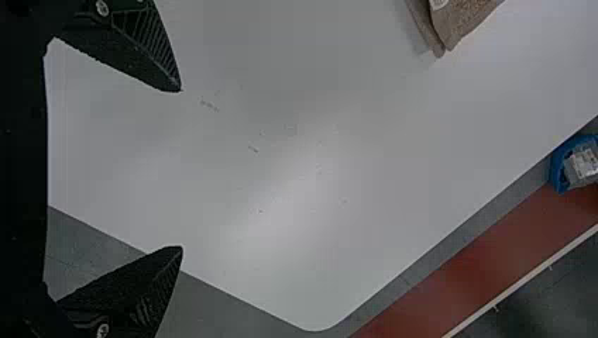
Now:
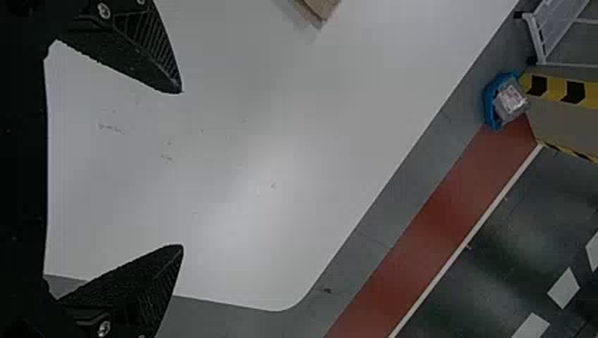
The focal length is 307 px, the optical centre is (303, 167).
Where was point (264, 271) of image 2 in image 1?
[305, 289]
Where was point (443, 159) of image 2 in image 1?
[492, 210]
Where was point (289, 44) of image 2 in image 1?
[402, 67]
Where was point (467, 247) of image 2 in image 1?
[494, 308]
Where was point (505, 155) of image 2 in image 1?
[562, 222]
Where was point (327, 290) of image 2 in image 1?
hidden
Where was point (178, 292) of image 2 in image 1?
[219, 289]
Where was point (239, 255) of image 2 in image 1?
[286, 268]
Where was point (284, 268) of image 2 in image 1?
[325, 291]
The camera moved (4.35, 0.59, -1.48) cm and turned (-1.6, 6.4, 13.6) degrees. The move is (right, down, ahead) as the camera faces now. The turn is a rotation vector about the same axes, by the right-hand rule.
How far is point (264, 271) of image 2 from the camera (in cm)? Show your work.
In image 1: (305, 289)
Lens distortion: small
Without the rotation = (305, 289) rotated by (1.6, -6.4, -13.6) degrees = (299, 279)
Disparity in x = 299 - 264 = 35 px
Pixels from centre = 299 - 303 = -4 px
Depth = (focal length × move right - pixels from centre × move ahead) / disparity = (307 × 4.35 - (-4) × (-1.48)) / 35 = (1335.45 - 5.92) / 35 = 1329.53 / 35 = 38.0 cm
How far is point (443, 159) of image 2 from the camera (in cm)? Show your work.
In image 1: (492, 210)
Lens distortion: small
Without the rotation = (492, 210) rotated by (1.6, -6.4, -13.6) degrees = (451, 160)
Disparity in x = 451 - 443 = 8 px, too small to triangulate
Depth ≈ 190.5 cm
